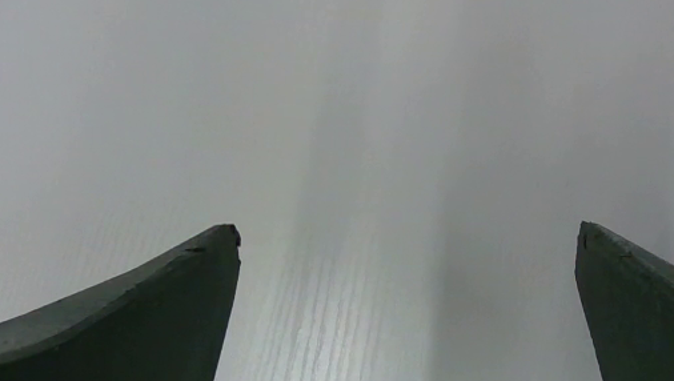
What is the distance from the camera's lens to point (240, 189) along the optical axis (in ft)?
0.868

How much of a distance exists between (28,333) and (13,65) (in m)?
0.288

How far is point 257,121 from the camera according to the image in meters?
0.270

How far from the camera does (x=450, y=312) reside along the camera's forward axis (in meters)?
0.221

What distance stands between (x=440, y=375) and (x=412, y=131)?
9.9cm

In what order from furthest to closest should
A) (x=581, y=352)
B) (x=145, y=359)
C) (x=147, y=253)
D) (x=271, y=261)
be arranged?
(x=147, y=253), (x=271, y=261), (x=581, y=352), (x=145, y=359)

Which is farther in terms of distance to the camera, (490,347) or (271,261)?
(271,261)

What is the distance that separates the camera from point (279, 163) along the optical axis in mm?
261

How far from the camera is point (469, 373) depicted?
0.213 metres

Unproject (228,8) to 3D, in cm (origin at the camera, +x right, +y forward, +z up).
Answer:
(-5.3, 29.1, 9.0)

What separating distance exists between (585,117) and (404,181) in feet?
0.256

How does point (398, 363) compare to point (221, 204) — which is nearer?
point (398, 363)

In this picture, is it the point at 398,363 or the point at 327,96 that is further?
the point at 327,96

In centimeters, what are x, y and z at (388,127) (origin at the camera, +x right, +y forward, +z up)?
(2.3, 24.7, 2.7)

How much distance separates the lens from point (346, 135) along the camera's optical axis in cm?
25.3

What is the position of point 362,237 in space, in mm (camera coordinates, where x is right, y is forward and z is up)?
(11, 240, -19)

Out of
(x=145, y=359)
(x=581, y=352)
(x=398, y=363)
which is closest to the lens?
(x=145, y=359)

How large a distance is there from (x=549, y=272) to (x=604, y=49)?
0.309ft

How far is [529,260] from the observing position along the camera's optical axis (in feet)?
0.704

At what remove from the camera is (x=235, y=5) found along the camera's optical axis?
0.951ft

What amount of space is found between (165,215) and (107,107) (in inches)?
2.71

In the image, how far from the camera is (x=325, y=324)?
9.33 inches

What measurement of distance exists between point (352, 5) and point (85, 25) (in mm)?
148
